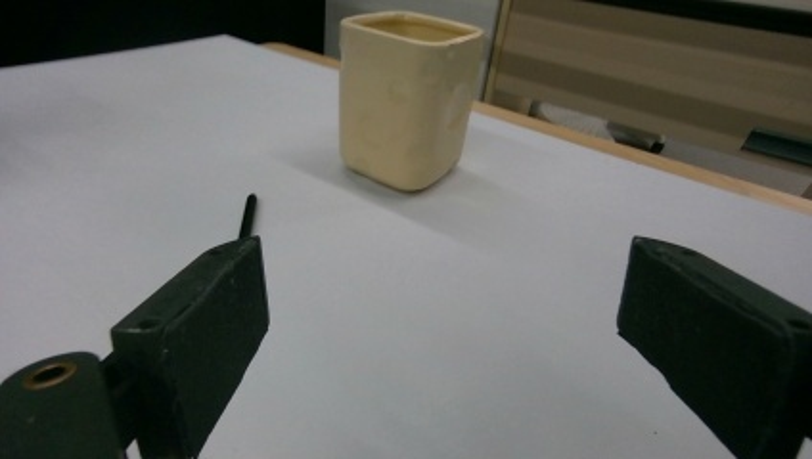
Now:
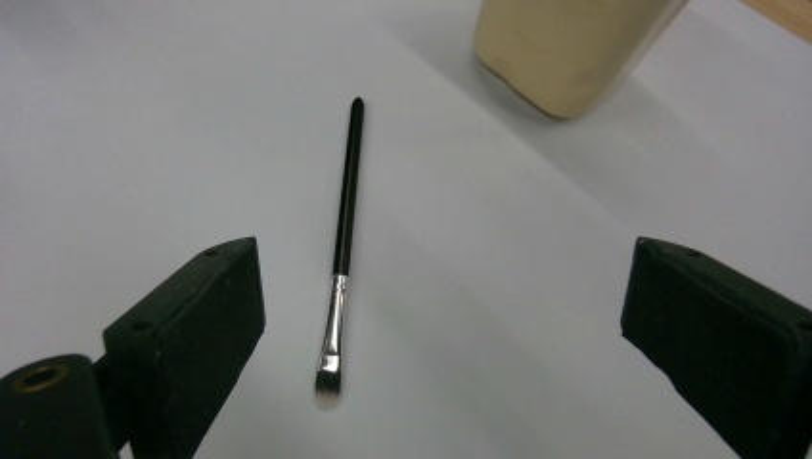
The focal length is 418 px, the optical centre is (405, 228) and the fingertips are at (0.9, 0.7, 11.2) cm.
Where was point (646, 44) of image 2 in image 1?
[449, 130]
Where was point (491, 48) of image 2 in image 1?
[351, 154]
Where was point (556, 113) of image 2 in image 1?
[406, 188]
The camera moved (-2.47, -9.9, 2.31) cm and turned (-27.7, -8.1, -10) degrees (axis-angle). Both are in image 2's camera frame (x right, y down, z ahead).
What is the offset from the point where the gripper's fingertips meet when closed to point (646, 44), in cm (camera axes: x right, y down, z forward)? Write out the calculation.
Same point in image 1: (449, 130)
Lens distortion: small
Without the rotation = (449, 130) rotated by (27.7, 8.1, 10) degrees = (576, -122)
Parallax in y = -122 - 44 = -166 px
Pixels from centre = -122 - 228 = -350 px
Depth = (focal length · move down - pixels from centre · move ahead) / parallax = (418 · (-9.9) - (-350) · 2.31) / (-166) = (-4138.2 - (-808.5)) / (-166) = -3329.7 / (-166) = 20.1 cm
Right of the camera ≈ 11.7 cm
Down from the camera ≈ -9.0 cm
From the fingertips = (right, down, depth) - fingertips = (11.7, -9.0, 20.1) - (0.9, 0.7, 11.2) = (10.8, -9.7, 8.9) cm
Between the fingers? no
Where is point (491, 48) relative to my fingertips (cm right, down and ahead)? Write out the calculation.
Same point in image 1: (351, 154)
Lens distortion: small
Without the rotation = (351, 154) rotated by (27.7, 8.1, 10) degrees = (443, -99)
Parallax in y = -99 - 48 = -147 px
Pixels from centre = -99 - 228 = -327 px
Depth = (focal length · move down - pixels from centre · move ahead) / parallax = (418 · (-9.9) - (-327) · 2.31) / (-147) = (-4138.2 - (-755.37)) / (-147) = -3382.83 / (-147) = 23.0 cm
Right of the camera = (x - centre x) · depth / focal length = (491 - 405) · 23.0 / 418 = 4.7 cm
Down from the camera = (y - centre y) · depth / focal length = (48 - 228) · 23.0 / 418 = -9.9 cm
From the fingertips = (right, down, depth) - fingertips = (4.7, -9.9, 23.0) - (0.9, 0.7, 11.2) = (3.8, -10.6, 11.8) cm
Between the fingers? no
